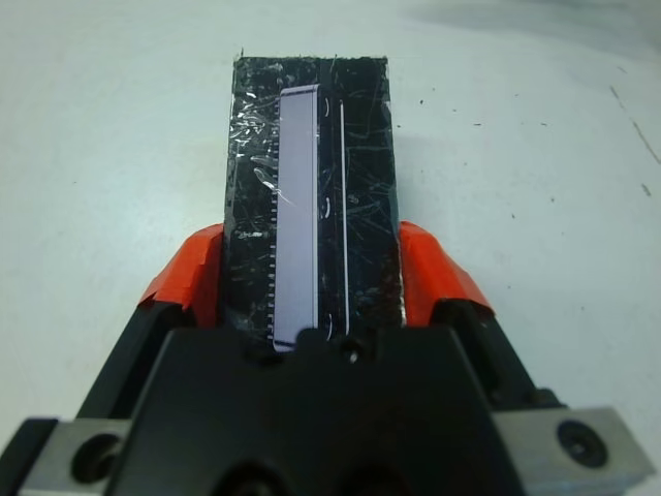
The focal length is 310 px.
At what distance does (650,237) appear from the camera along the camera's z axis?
138 mm

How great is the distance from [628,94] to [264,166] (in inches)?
9.01

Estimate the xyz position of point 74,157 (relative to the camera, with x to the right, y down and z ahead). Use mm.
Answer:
(-121, -53, 158)

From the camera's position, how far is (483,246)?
136 mm

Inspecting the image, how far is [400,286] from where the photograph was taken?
10.2 cm

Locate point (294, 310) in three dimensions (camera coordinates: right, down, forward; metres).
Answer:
(-0.005, 0.016, 0.099)

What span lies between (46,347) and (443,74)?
23.9 cm

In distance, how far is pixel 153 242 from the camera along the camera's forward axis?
5.40 inches

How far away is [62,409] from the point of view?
0.353 ft

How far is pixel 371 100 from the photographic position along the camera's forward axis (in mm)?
118

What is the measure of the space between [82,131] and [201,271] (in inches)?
5.42

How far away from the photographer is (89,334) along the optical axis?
119 millimetres

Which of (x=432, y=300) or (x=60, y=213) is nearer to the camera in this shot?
(x=432, y=300)

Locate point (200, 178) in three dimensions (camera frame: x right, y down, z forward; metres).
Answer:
(-0.054, -0.040, 0.152)

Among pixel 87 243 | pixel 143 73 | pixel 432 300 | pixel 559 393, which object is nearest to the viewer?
pixel 432 300

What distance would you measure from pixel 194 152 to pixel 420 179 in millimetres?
115

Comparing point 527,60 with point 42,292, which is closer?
point 42,292

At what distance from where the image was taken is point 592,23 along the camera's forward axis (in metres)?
0.21

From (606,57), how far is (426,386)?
0.896ft

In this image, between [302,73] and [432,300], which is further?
[302,73]

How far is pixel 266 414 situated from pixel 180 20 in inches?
10.20

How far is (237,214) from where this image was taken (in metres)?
0.11

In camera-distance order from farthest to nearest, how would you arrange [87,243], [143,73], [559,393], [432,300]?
[143,73] > [87,243] > [559,393] > [432,300]
